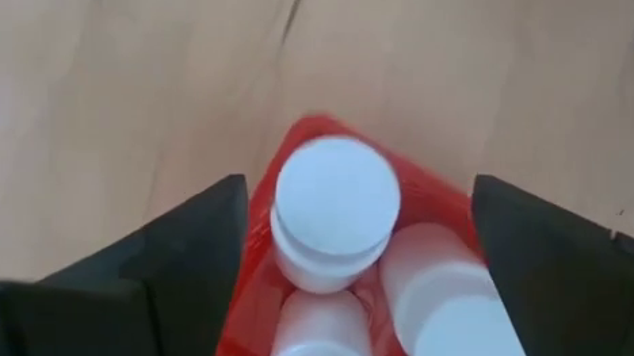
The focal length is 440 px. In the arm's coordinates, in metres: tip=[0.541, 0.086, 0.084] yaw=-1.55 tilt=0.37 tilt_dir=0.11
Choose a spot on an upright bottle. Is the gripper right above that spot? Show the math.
Upright bottle: pixel (332, 211)
Where the gripper would land: (354, 202)
Offset right in the image ≈ -0.006 m
Offset up in the image ≈ -0.002 m
Image right, in the arm's axes = (cos(yaw), sin(yaw)) = (cos(-1.55), sin(-1.55)) = (0.021, -1.000)
Image up, in the arm's axes = (-sin(yaw), cos(yaw)) = (1.000, 0.021)
Move = offset right × image right + offset up × image up = -0.006 × (0.021, -1.000) + (-0.002) × (1.000, 0.021) = (-0.002, 0.006) m
New position = tip + move = (0.541, 0.086) + (-0.002, 0.006) = (0.539, 0.092) m
Length of the move = √((-0.002)² + 0.006²) = 0.006 m
Lined up (within 0.02 m)? 0.006 < 0.02, so yes
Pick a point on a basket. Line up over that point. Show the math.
Basket: pixel (259, 211)
Where the gripper would land: (354, 202)
Offset right in the image ≈ -0.038 m
Offset up in the image ≈ -0.015 m
Image right, in the arm's axes = (cos(yaw), sin(yaw)) = (cos(-1.55), sin(-1.55)) = (0.021, -1.000)
Image up, in the arm's axes = (-sin(yaw), cos(yaw)) = (1.000, 0.021)
Move = offset right × image right + offset up × image up = -0.038 × (0.021, -1.000) + (-0.015) × (1.000, 0.021) = (-0.016, 0.038) m
New position = tip + move = (0.541, 0.086) + (-0.016, 0.038) = (0.525, 0.124) m
Length of the move = √((-0.016)² + 0.038²) = 0.041 m
Already lined up (within 0.02 m)? 0.041 ≥ 0.02, so no
